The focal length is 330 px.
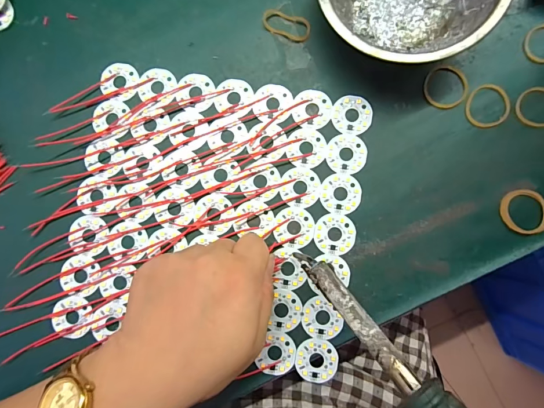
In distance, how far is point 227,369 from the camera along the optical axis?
182mm

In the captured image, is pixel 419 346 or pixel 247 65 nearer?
pixel 247 65

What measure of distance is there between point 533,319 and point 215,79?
0.92 metres

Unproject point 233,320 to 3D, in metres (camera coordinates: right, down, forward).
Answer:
(-0.021, 0.064, 0.181)

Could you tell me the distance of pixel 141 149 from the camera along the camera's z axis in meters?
0.26

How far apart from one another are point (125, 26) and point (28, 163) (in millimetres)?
135

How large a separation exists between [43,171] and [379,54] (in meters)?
0.26

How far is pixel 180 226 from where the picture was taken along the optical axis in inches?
9.93

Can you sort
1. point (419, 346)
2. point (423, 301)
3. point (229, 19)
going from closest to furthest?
point (423, 301) → point (229, 19) → point (419, 346)

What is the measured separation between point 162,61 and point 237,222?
14.3 cm

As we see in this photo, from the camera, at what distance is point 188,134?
0.848 ft

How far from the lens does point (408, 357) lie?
1.158ft

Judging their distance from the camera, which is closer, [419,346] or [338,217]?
[338,217]

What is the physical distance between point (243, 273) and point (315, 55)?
178 mm

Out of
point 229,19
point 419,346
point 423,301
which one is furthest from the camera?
point 419,346

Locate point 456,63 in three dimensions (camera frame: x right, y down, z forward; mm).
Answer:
(143, -109, 256)

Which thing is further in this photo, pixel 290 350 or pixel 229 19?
pixel 229 19

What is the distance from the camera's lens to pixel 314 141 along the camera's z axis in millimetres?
254

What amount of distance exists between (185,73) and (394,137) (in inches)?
6.72

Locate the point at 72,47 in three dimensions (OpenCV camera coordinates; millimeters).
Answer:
(-160, -126, 266)

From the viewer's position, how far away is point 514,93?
25.2 centimetres

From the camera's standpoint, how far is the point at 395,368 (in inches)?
6.88

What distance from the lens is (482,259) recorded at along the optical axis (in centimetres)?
24.3
